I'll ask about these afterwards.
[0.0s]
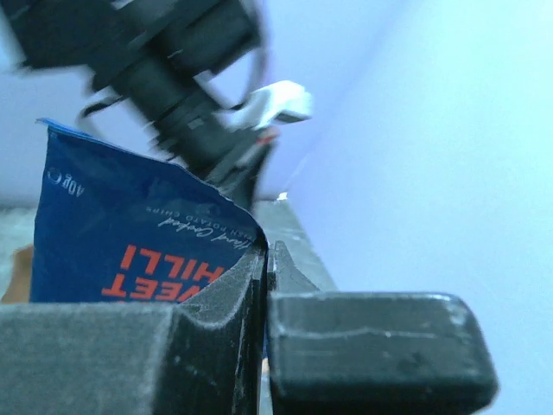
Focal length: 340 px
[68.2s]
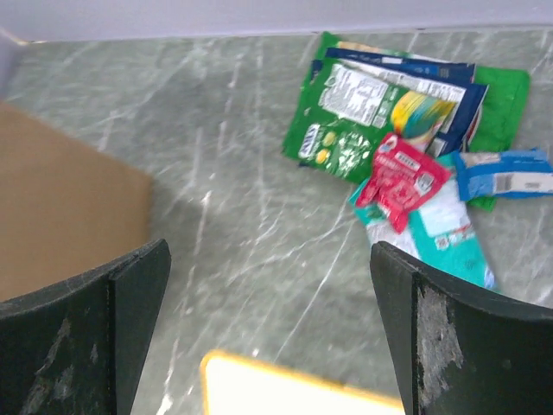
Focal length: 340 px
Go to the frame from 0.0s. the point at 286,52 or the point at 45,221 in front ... the point at 45,221
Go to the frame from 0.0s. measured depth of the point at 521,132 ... 569 millimetres
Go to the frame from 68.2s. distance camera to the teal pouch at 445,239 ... 383 millimetres
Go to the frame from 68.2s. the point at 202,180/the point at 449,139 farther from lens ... the point at 202,180
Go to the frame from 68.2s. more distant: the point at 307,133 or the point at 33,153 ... the point at 307,133
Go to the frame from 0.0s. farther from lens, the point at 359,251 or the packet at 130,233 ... the point at 359,251
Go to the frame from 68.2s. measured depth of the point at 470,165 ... 397 millimetres
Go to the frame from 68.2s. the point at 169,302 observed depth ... 491 millimetres
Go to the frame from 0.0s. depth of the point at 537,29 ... 543 millimetres
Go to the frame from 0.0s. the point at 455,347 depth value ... 32 millimetres
